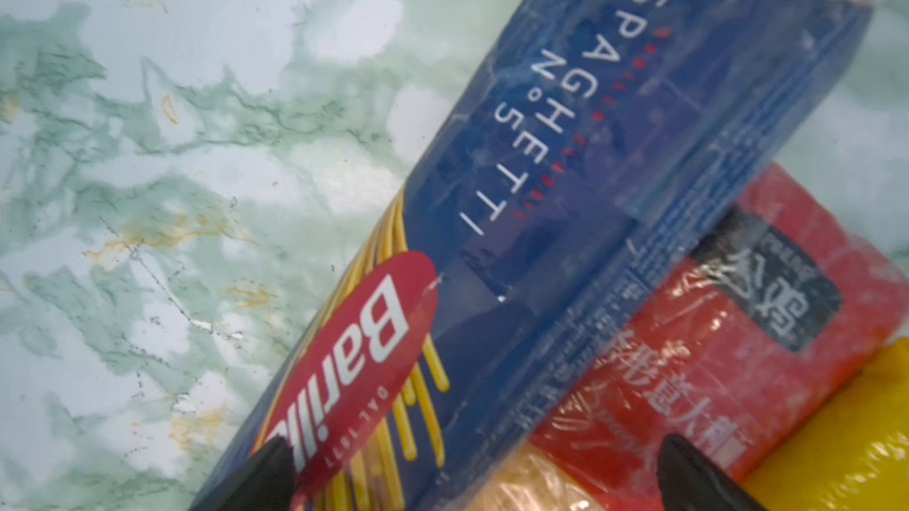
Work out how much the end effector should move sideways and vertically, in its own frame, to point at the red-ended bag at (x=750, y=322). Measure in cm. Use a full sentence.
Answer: In the gripper frame, pointing the fingers straight at the red-ended bag at (x=750, y=322) calls for a shift of 7.2 cm right and 2.5 cm up.
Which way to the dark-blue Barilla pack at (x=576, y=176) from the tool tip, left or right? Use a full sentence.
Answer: To grasp the dark-blue Barilla pack at (x=576, y=176), the jaws have to slide right.
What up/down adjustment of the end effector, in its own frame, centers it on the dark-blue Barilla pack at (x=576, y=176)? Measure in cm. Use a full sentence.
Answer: The up/down move of the end effector in its own frame that lines it up with the dark-blue Barilla pack at (x=576, y=176) is 6.1 cm up.
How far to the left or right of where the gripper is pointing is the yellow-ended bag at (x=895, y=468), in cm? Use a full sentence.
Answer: The arm's lateral step to align the jaws with the yellow-ended bag at (x=895, y=468) is 11.1 cm right.
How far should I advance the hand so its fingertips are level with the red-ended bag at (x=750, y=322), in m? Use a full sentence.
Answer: The fingertips would come level with the red-ended bag at (x=750, y=322) after a forward move of 0.016 m.
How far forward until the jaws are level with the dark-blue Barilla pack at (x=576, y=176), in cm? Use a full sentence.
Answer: The dark-blue Barilla pack at (x=576, y=176) lies ahead of the gripper tips, along the gripper axis, by 2.0 cm.
